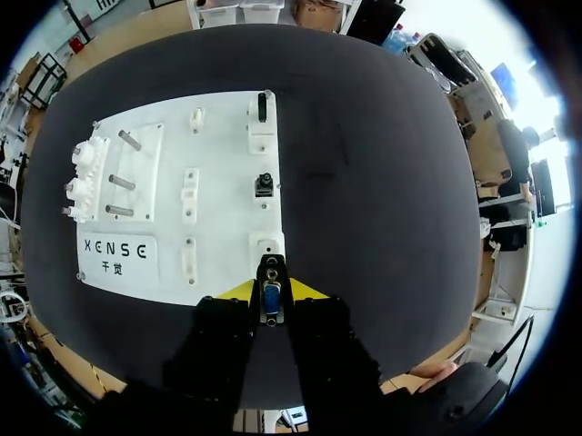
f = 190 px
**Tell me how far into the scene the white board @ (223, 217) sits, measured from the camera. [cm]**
18.8 cm

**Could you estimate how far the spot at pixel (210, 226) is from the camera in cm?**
18.5 cm

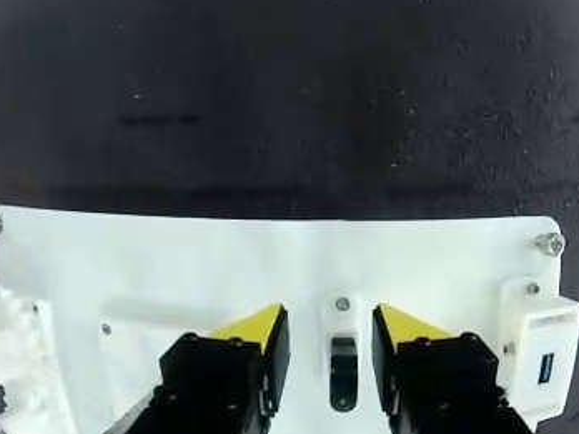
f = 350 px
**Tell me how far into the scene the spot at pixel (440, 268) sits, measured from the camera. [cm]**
12.1 cm

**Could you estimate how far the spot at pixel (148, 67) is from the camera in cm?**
14.4 cm

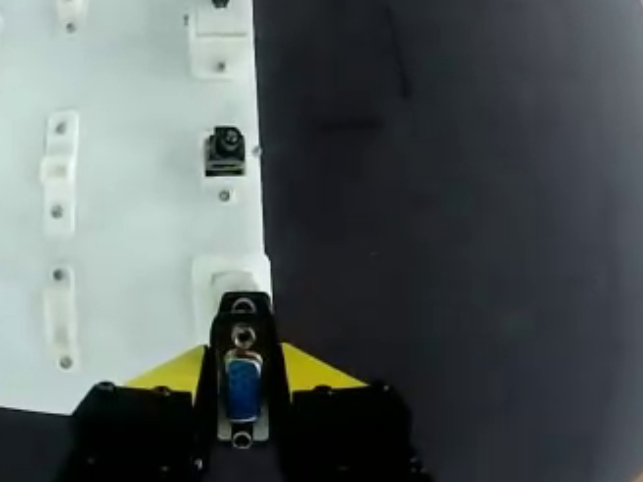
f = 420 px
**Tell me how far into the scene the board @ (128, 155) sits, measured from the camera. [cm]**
17.0 cm

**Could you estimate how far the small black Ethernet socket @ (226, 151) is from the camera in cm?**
15.9 cm

